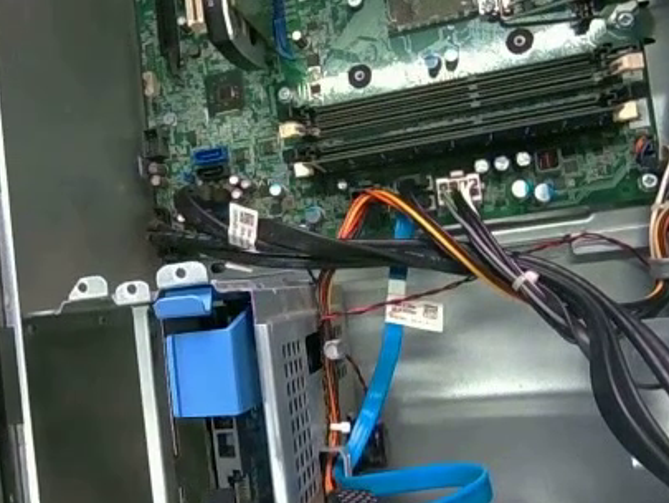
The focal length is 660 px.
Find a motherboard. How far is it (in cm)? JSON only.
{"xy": [417, 27], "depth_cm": 31.7}
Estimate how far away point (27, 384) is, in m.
0.21
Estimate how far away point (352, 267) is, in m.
0.27
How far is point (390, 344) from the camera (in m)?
0.27
